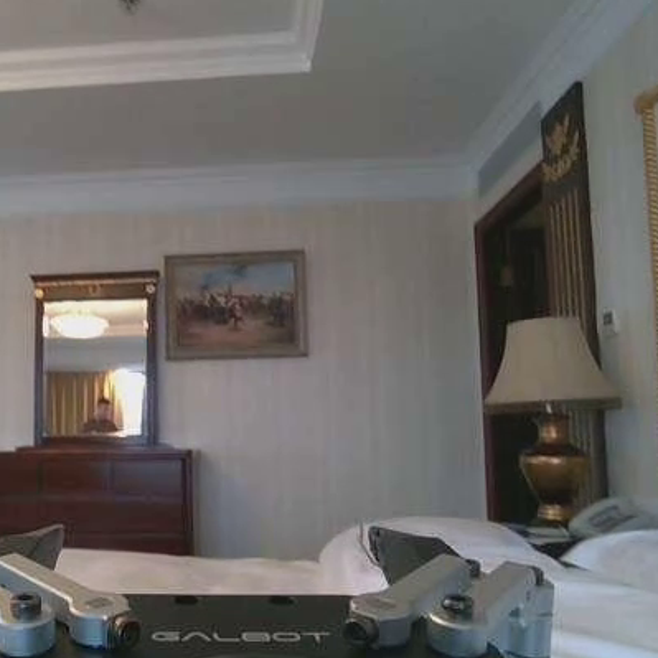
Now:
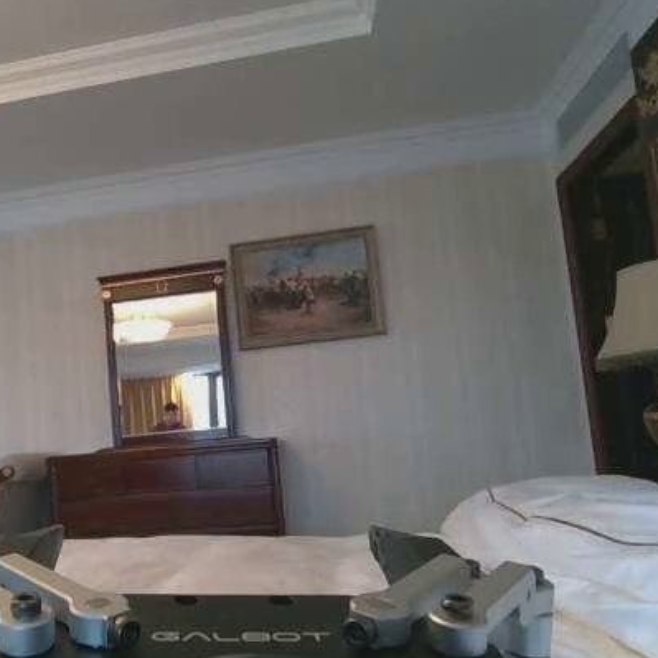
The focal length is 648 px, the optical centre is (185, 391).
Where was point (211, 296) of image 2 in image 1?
[142, 304]
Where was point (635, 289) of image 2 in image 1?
[521, 343]
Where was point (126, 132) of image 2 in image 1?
[69, 136]
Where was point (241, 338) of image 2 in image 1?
[168, 348]
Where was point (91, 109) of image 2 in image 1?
[34, 110]
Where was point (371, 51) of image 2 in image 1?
[310, 88]
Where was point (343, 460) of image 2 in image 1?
[256, 475]
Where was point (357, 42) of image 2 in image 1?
[297, 77]
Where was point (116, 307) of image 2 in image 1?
[48, 306]
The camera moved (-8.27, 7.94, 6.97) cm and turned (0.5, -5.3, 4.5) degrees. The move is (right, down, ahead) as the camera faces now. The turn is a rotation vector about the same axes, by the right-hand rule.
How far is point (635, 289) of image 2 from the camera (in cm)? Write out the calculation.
Same point in image 1: (521, 343)
Lens distortion: too large to triangulate
Depth: about 198.7 cm
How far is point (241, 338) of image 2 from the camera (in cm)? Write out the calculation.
Same point in image 1: (168, 348)
Lens distortion: small
Without the rotation = (168, 348) rotated by (-0.5, 5.3, -4.5) degrees = (225, 353)
Shift in x = 225 - 241 = -16 px
Pixels from centre = 225 - 185 = 40 px
Depth = (focal length * move right - pixels from centre * move ahead) / shift = (648 * (-8.27) - 40 * 6.97) / (-16) = (-5358.96 - 278.8) / (-16) = -5637.76 / (-16) = 352.4 cm
